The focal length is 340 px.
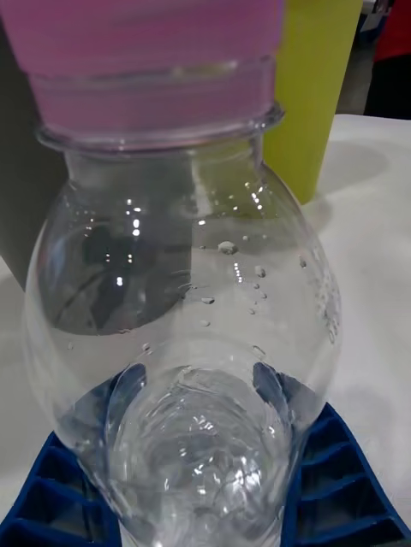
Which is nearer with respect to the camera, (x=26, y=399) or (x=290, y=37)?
(x=26, y=399)

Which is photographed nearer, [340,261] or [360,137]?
[340,261]

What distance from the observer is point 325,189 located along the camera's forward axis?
1.596 feet

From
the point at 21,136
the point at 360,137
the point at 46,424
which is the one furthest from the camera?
the point at 360,137

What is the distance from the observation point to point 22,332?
0.293 metres

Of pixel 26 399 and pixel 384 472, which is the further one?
pixel 26 399

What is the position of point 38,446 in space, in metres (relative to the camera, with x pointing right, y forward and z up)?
(-0.105, 0.212, -0.109)

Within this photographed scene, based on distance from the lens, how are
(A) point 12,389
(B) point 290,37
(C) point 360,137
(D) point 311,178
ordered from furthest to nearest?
(C) point 360,137, (D) point 311,178, (B) point 290,37, (A) point 12,389

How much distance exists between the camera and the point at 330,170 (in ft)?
1.777

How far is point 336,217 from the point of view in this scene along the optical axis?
1.374 ft

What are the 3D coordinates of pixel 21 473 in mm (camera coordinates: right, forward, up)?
(-109, 199, -119)

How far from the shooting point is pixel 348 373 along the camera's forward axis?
0.240 metres

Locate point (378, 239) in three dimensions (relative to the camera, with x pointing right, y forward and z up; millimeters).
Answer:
(194, 375, 40)

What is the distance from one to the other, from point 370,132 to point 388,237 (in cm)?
43.3

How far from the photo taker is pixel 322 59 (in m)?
0.336

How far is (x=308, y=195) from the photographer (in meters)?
0.442

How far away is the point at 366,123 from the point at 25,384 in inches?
32.49

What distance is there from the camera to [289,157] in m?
0.391

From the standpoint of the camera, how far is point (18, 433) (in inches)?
8.63

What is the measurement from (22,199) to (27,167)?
2.3 cm

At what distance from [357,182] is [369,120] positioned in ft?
1.253
